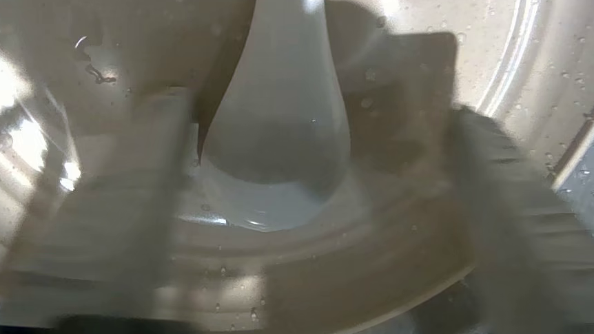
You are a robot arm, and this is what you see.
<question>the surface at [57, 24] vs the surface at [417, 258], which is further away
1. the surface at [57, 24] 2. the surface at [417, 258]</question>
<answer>2</answer>
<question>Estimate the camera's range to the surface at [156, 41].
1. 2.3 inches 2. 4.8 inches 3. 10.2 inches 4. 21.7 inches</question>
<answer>2</answer>
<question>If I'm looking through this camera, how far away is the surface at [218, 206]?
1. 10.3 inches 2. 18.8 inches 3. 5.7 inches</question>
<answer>3</answer>
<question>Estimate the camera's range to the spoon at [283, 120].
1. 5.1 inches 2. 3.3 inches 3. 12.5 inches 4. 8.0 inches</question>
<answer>1</answer>
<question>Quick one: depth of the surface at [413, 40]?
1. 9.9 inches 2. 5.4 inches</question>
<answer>2</answer>
